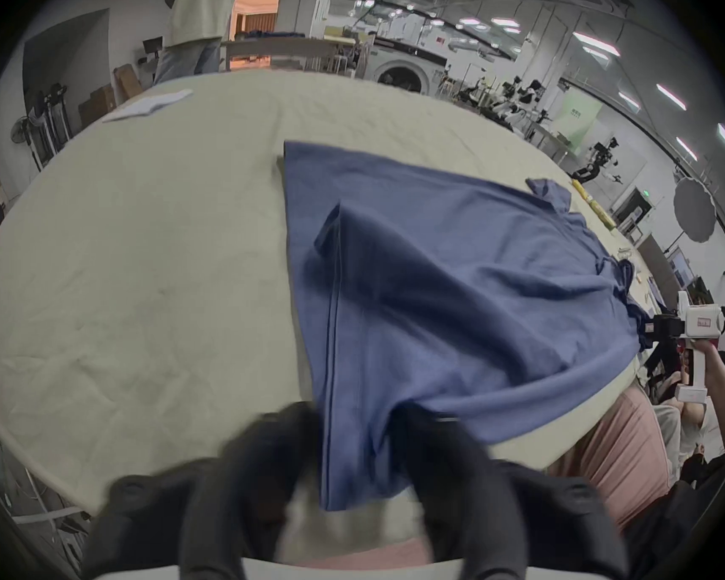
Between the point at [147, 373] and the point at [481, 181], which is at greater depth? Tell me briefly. My answer is the point at [481, 181].
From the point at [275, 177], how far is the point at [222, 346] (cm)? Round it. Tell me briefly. They're about 16 centimeters apart.
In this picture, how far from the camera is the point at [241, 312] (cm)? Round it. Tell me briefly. 13 centimeters from the camera.
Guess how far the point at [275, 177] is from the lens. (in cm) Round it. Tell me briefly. It's about 20 centimeters away.
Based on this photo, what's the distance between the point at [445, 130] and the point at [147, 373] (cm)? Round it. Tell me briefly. Around 62 centimeters.
